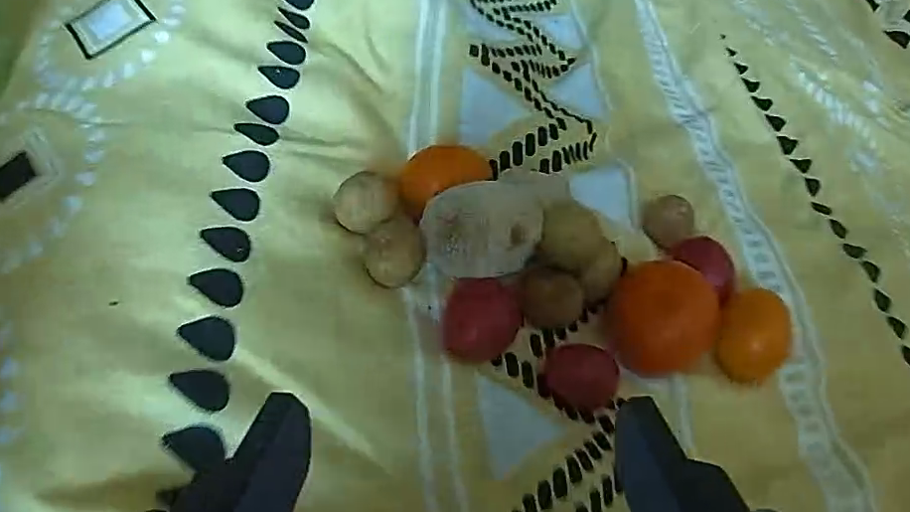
Question: Width of the red fruit located at (480, 309) please. Roughly is fine. Tell me briefly.
Answer: 3cm

